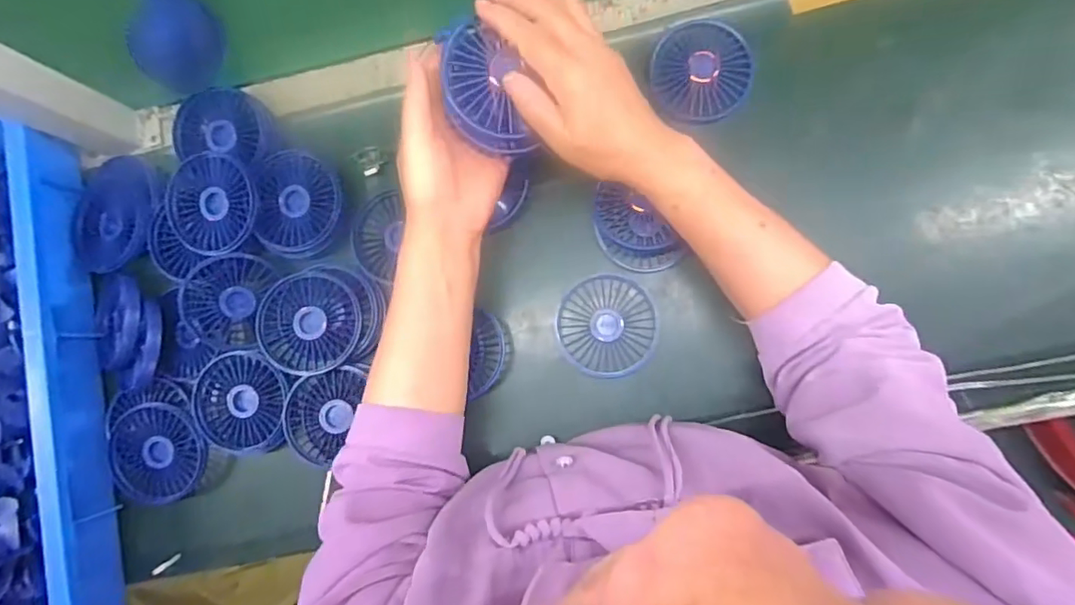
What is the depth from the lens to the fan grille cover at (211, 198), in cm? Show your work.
Edge pixels: (211, 152), (211, 256)
Actual size across the view ~ 9.3 cm
Apparent size = 256 - 152 = 104 px
Focal length ~ 570 px
Depth = focal length * actual size / apparent size = 570 * 9.3 / 104 = 51.0 cm
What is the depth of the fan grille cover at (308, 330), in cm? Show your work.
Edge pixels: (255, 323), (361, 323)
Actual size across the view ~ 9.6 cm
Apparent size = 361 - 255 = 106 px
Depth = focal length * actual size / apparent size = 570 * 9.6 / 106 = 51.6 cm
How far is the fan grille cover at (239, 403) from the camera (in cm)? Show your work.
Edge pixels: (239, 350), (239, 455)
Actual size across the view ~ 9.5 cm
Apparent size = 455 - 350 = 105 px
Depth = focal length * actual size / apparent size = 570 * 9.5 / 105 = 51.6 cm
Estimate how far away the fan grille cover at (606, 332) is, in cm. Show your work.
Edge pixels: (606, 274), (606, 378)
Actual size across the view ~ 9.3 cm
Apparent size = 378 - 274 = 104 px
Depth = focal length * actual size / apparent size = 570 * 9.3 / 104 = 51.0 cm
